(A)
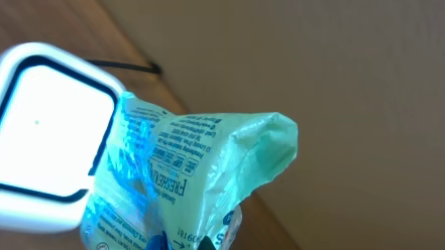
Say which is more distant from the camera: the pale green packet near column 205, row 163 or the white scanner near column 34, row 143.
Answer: The white scanner.
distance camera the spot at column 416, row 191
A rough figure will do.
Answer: About 35 centimeters.
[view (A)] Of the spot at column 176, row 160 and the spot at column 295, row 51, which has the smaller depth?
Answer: The spot at column 176, row 160.
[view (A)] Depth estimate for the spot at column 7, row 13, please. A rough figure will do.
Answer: About 25 centimeters.
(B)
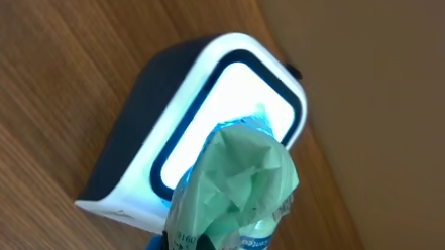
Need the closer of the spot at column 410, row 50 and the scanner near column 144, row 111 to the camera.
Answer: The scanner near column 144, row 111.
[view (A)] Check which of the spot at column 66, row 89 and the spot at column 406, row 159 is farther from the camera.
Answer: The spot at column 406, row 159.
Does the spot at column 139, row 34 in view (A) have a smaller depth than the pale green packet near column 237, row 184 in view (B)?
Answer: No.
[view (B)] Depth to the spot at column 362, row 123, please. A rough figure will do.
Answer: About 33 centimeters.
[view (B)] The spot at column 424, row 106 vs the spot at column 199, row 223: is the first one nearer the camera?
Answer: No.
